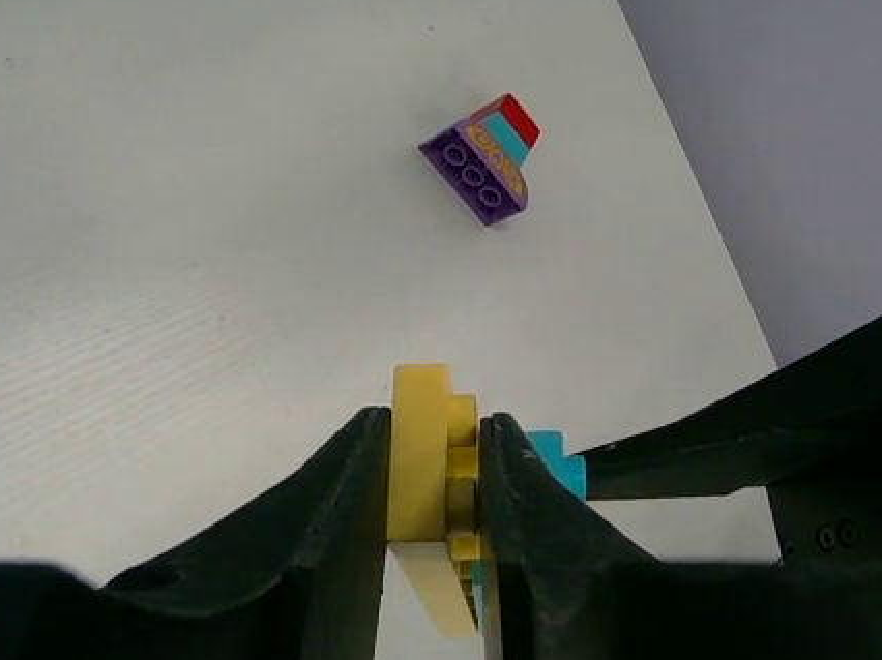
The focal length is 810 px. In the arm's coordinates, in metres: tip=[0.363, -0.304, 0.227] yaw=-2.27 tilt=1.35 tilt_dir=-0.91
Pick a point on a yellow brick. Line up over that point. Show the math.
Yellow brick: at (423, 458)
Going straight down, the gripper lands at: (431, 427)
Offset right in the picture: about -0.008 m
Offset up in the picture: about -0.008 m
Picture right, in the arm's axes = (cos(yaw), sin(yaw)) = (cos(-2.27), sin(-2.27)) = (-0.644, -0.765)
Picture up, in the arm's axes = (-sin(yaw), cos(yaw)) = (0.765, -0.644)
Move = offset right * picture right + offset up * picture up = -0.008 * (-0.644, -0.765) + (-0.008) * (0.765, -0.644) = (-0.001, 0.011) m
New position = tip + move = (0.363, -0.304) + (-0.001, 0.011) = (0.362, -0.293) m
Distance to move = sqrt((-0.001)^2 + 0.011^2) = 0.011 m
Lined up before moving (within 0.02 m)? 0.011 < 0.02, so yes
